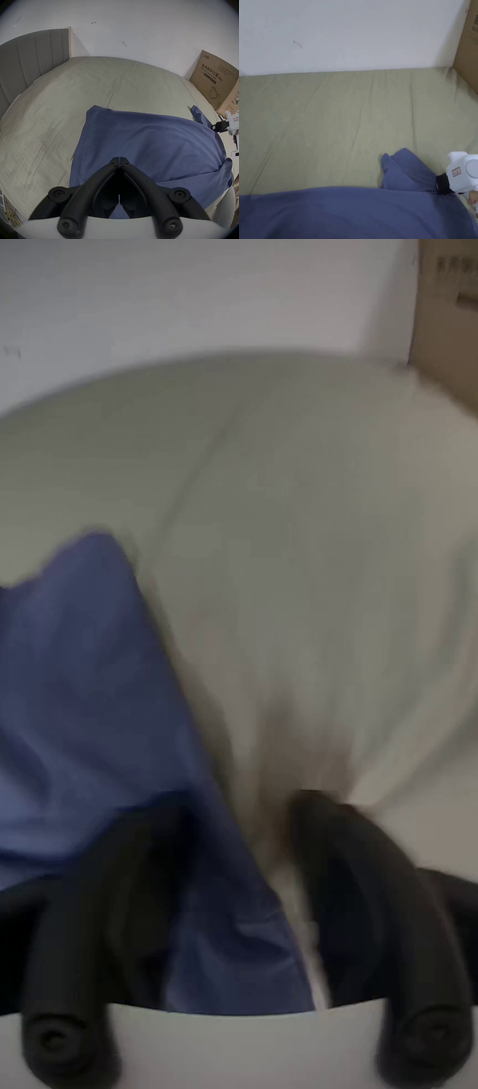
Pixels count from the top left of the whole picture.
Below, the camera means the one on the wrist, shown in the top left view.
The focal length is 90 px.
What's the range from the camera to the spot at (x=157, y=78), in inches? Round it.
approx. 21 inches
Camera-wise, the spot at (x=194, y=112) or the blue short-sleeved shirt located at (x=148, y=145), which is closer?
the blue short-sleeved shirt located at (x=148, y=145)
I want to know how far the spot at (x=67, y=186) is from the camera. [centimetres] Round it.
approx. 12 centimetres
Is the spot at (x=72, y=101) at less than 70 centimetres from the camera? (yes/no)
yes
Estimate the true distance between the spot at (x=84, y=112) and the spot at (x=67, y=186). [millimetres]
approx. 197 millimetres
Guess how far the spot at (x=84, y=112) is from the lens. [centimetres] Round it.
approx. 25 centimetres
